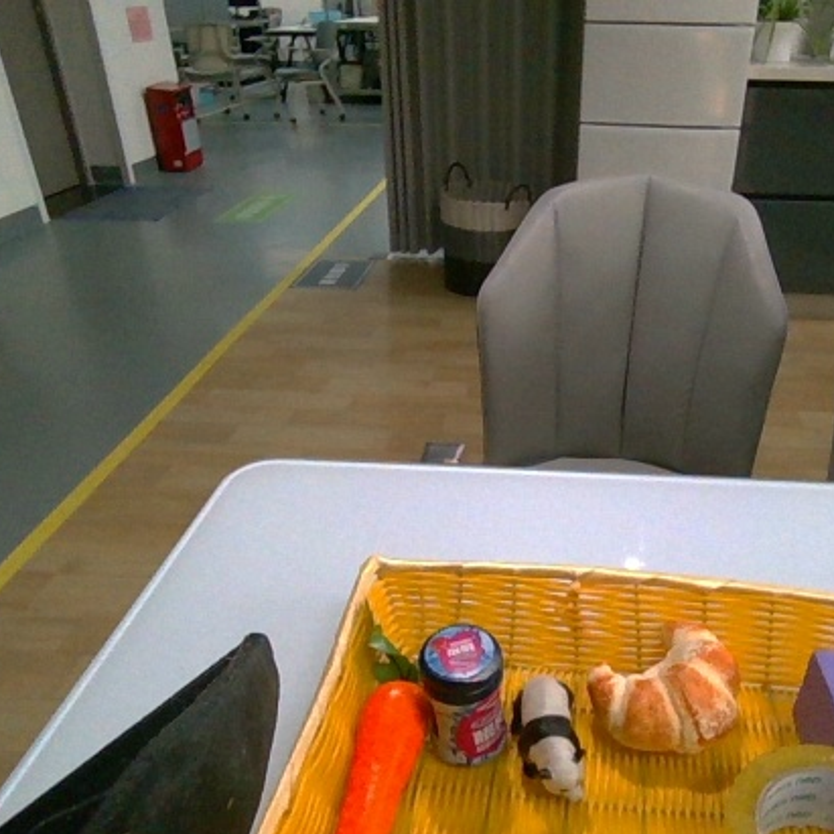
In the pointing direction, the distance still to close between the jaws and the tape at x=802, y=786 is 22 centimeters.
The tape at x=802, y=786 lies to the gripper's right.
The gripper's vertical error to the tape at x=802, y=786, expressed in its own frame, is 29 centimeters down.
